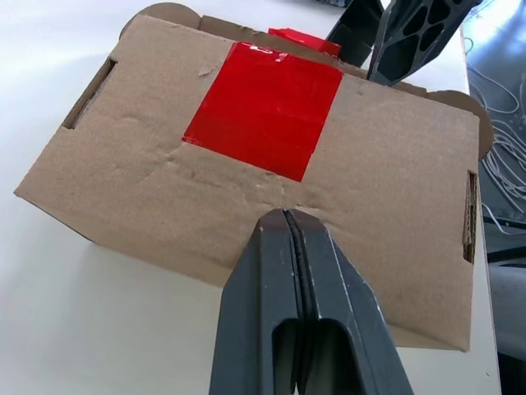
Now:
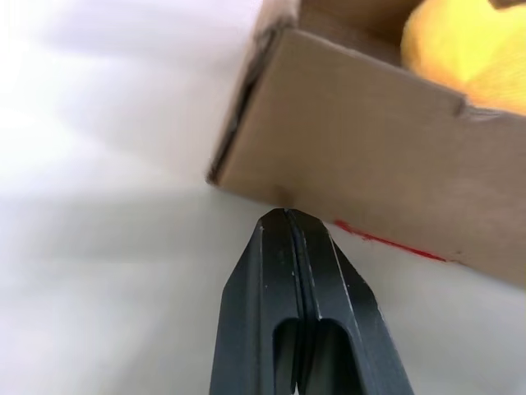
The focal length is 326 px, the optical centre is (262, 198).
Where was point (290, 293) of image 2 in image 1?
on the gripper
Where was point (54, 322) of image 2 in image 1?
out of view
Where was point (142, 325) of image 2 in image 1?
out of view
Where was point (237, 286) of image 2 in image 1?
on the gripper
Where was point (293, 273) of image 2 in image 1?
on the gripper
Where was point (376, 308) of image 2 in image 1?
on the gripper
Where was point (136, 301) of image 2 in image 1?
out of view
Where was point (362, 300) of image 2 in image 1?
on the gripper
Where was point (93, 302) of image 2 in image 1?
out of view
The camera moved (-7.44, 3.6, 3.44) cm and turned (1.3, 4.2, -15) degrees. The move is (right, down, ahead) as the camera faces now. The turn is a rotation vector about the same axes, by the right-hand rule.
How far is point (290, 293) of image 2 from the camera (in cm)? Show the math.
Same point in image 1: it moves with the camera, so can't triangulate
Estimated depth ~ 5.9 cm
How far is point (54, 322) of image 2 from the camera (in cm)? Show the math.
Same point in image 1: out of view, so can't triangulate
Estimated depth ~ 7.9 cm
